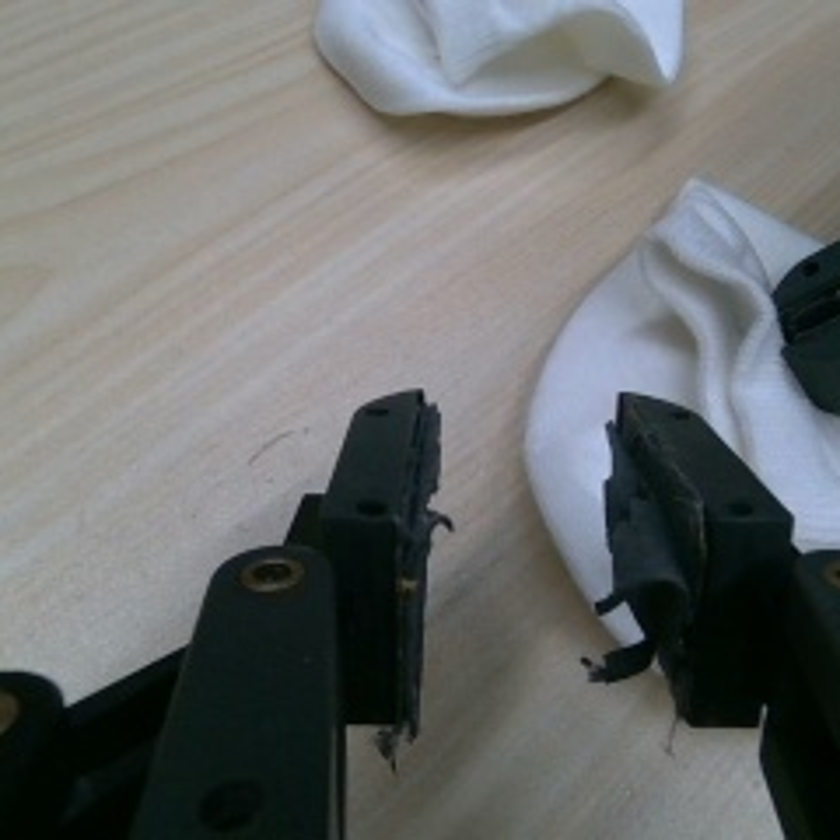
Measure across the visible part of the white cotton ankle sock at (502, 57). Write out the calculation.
Real span ≈ 8.7 cm
Edge pixels: (327, 57), (680, 57)
Span in pixels = 680 − 327 = 353 px
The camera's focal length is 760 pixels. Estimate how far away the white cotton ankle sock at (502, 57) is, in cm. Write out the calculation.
Distance = focal length × real span / span in pixels = 760 × 8.7 / 353 = 18.7 cm
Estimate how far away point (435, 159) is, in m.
0.179
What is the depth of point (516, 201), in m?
0.174
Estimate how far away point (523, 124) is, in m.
0.190
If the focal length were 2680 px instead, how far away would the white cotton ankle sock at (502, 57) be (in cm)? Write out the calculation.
Distance = focal length × real span / span in pixels = 2680 × 8.7 / 353 = 66.1 cm
